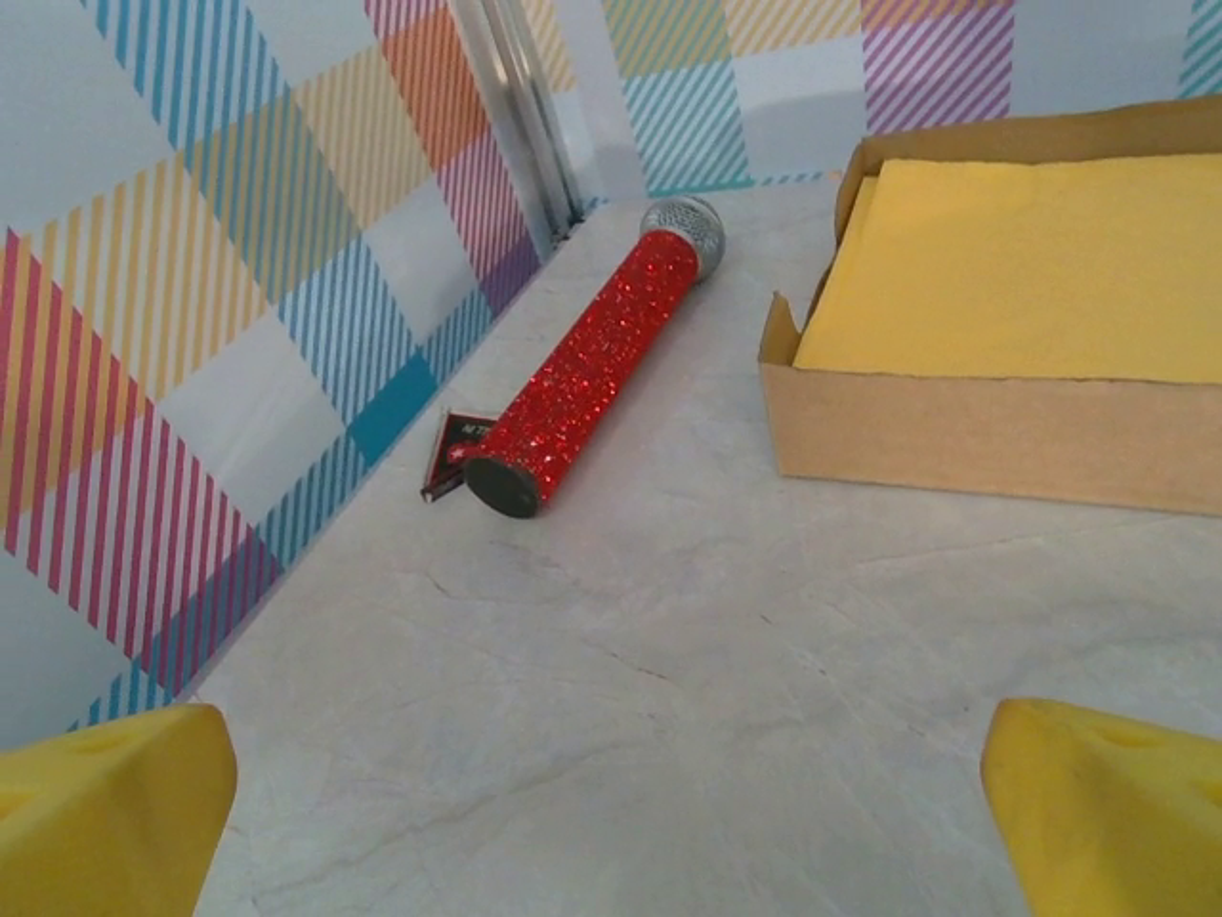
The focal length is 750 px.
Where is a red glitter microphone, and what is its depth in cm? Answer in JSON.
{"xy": [596, 363], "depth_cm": 35.7}
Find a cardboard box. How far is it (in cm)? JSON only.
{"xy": [993, 430], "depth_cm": 24.8}
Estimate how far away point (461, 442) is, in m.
0.380
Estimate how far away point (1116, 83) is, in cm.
44.9
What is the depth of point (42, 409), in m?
0.317
